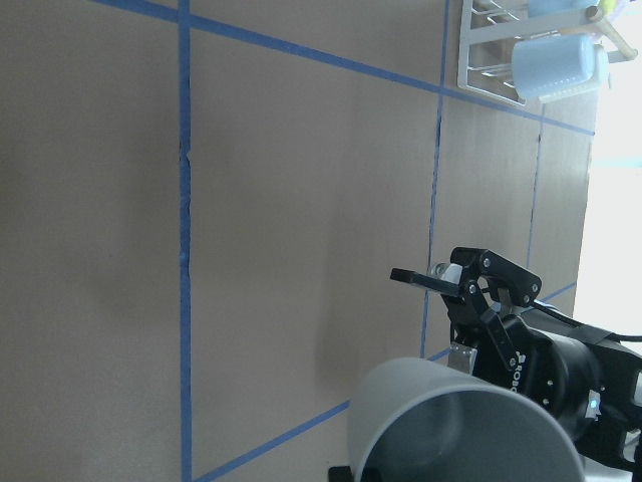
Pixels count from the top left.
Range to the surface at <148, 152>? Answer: 0.350 metres
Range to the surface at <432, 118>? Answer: 0.631 metres
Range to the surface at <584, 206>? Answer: 1.238 metres
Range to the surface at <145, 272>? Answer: 0.360 metres
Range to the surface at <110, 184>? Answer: 0.332 metres
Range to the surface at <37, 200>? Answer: 0.300 metres
